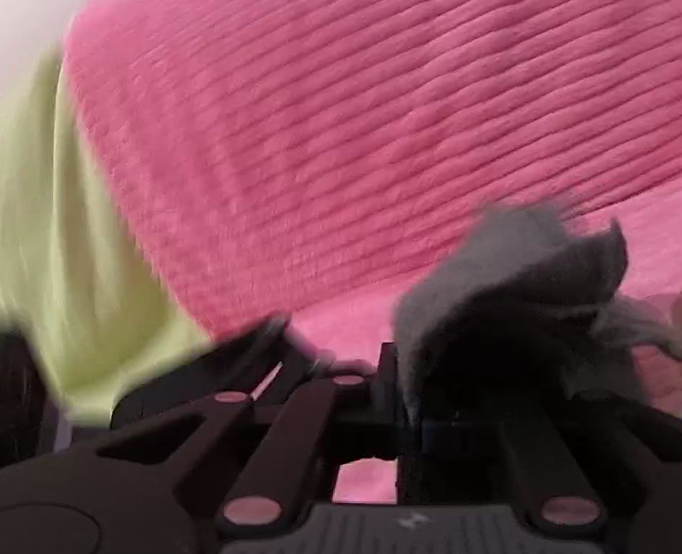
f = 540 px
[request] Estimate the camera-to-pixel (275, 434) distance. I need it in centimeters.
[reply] approx. 7.7 cm
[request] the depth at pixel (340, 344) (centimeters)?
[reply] approx. 50.1 cm
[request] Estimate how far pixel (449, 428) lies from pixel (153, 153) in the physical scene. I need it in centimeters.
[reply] approx. 53.8 cm
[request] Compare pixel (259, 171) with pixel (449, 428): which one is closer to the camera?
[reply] pixel (449, 428)
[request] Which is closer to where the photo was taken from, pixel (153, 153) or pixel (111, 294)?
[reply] pixel (153, 153)
